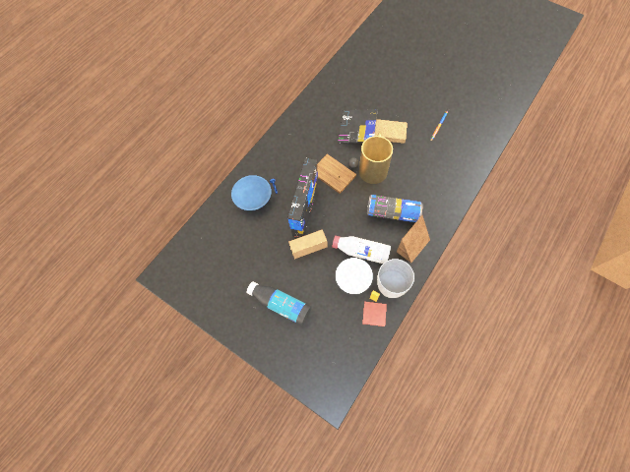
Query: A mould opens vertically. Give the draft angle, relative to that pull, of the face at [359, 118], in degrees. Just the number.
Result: 77
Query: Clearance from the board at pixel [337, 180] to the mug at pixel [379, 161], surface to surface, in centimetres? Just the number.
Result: 1.0
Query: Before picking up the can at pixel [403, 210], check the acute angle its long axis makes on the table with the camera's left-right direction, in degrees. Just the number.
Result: 11
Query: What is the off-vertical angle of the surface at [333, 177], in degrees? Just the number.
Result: 89
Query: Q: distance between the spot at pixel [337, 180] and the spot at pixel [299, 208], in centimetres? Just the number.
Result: 19.1
